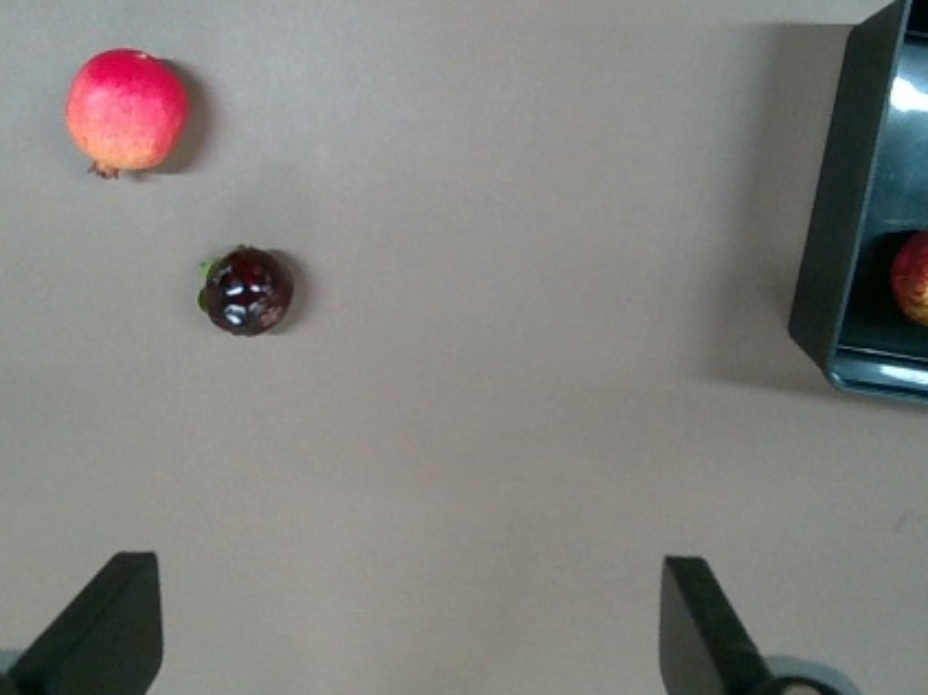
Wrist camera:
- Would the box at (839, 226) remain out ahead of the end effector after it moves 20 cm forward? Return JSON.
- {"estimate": true}
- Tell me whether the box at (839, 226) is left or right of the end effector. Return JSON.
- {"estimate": "right"}
